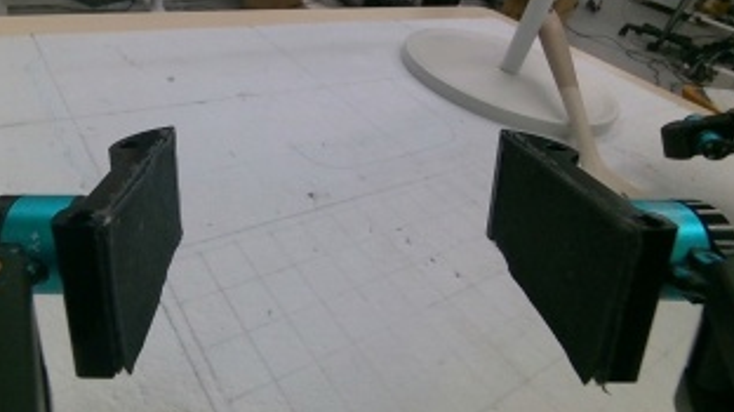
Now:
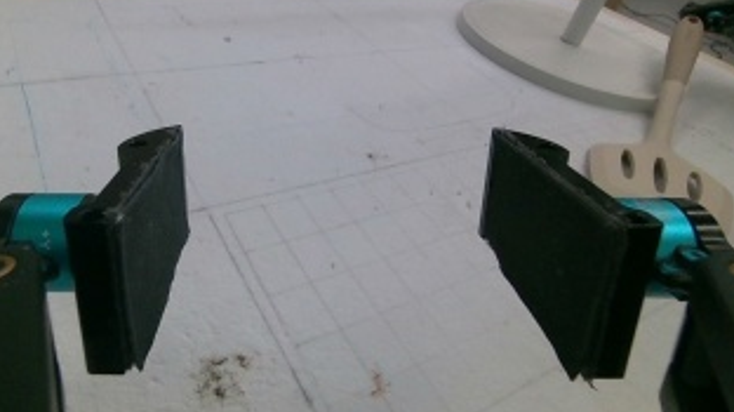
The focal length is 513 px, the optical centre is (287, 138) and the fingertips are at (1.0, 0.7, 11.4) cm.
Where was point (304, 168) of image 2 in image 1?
[244, 211]
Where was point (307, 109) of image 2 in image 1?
[248, 149]
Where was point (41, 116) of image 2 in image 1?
out of view
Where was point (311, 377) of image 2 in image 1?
out of view
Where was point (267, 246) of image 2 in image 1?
[202, 295]
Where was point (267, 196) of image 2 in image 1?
[204, 243]
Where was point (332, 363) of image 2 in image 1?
out of view
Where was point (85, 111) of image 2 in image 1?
[17, 161]
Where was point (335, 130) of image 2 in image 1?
[276, 170]
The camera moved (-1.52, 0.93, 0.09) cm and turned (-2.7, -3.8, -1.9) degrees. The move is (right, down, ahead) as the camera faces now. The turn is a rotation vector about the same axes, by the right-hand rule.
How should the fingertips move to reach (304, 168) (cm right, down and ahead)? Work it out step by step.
In image 1: (244, 211)
Lens distortion: small
With the camera's turn undone = (244, 211) rotated by (2.7, 3.8, 1.9) degrees = (276, 185)
Shift in x = 276 - 304 = -28 px
Pixels from centre = 276 - 287 = -11 px
Depth = (focal length · move right - pixels from centre · move ahead) / shift = (513 · (-1.52) - (-11) · 0.09) / (-28) = (-779.76 - (-0.99)) / (-28) = -778.77 / (-28) = 27.8 cm
Right of the camera = (x - centre x) · depth / focal length = (304 - 287) · 27.8 / 513 = 0.9 cm
Down from the camera = (y - centre y) · depth / focal length = (168 - 138) · 27.8 / 513 = 1.6 cm
From the fingertips = (right, down, depth) - fingertips = (0.9, 1.6, 27.8) - (1.0, 0.7, 11.4) = (-0.1, 0.9, 16.4) cm
If I closed now, would that point be between the fingertips? no
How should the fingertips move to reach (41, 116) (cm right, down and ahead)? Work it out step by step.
In image 1: out of view, so can't triangulate
Estimated depth ≈ 27.5 cm
Right of the camera = (x - centre x) · depth / focal length = (41 - 287) · 27.5 / 513 = -13.2 cm
Down from the camera = (y - centre y) · depth / focal length = (116 - 138) · 27.5 / 513 = -1.2 cm
From the fingertips = (right, down, depth) - fingertips = (-13.2, -1.2, 27.5) - (1.0, 0.7, 11.4) = (-14.2, -1.9, 16.1) cm
If I closed now, would that point be between the fingertips? no
